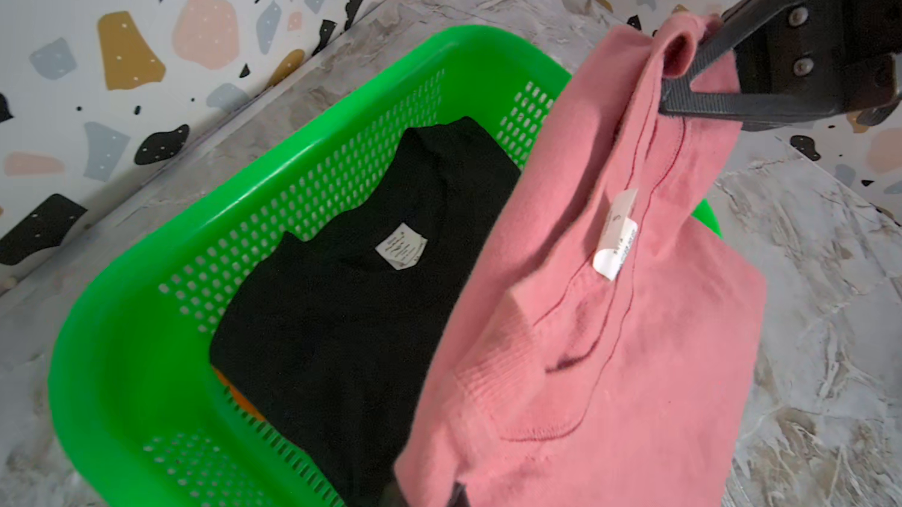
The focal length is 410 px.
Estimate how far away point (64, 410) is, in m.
0.168
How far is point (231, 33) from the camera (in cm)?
31.8
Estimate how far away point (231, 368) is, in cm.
22.3
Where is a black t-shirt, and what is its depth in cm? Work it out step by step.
Position in the image: (360, 300)
Opposite edges: (289, 439), (420, 127)
Span in pixels = √((420 - 289)² + (439 - 127)²) = 338 px
True span ≈ 21.5 cm
Distance from the camera = focal length × true span / span in pixels = 410 × 21.5 / 338 = 26.1 cm
